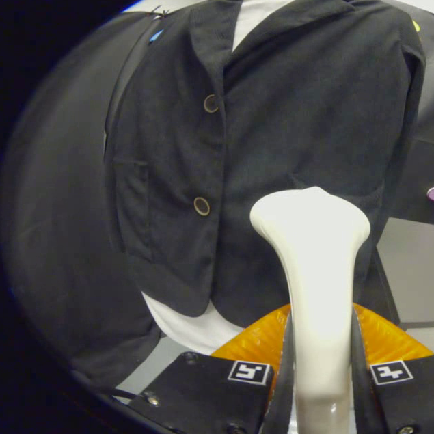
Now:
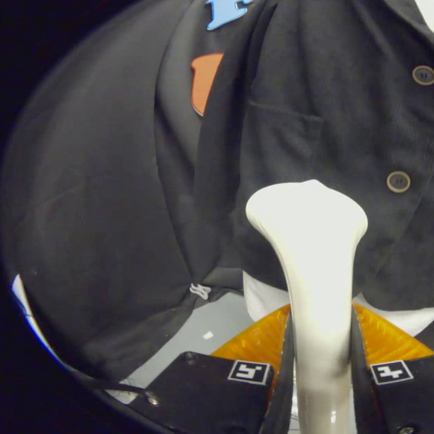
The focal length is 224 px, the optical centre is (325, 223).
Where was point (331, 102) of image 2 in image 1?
[151, 147]
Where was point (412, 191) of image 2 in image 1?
[210, 207]
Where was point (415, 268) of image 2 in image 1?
[252, 282]
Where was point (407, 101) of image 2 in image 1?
[195, 131]
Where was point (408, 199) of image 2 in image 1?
[209, 215]
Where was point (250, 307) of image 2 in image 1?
[155, 319]
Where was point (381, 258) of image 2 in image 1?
[207, 270]
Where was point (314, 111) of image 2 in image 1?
[144, 157]
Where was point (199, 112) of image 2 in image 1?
hidden
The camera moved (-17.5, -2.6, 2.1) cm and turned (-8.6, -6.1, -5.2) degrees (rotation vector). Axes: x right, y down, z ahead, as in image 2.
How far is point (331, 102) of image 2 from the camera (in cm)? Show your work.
In image 1: (151, 147)
Lens distortion: too large to triangulate
Depth by eye ~ 16.5 cm
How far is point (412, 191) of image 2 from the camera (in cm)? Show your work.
In image 1: (210, 207)
Lens distortion: too large to triangulate
Depth by eye ~ 19.7 cm
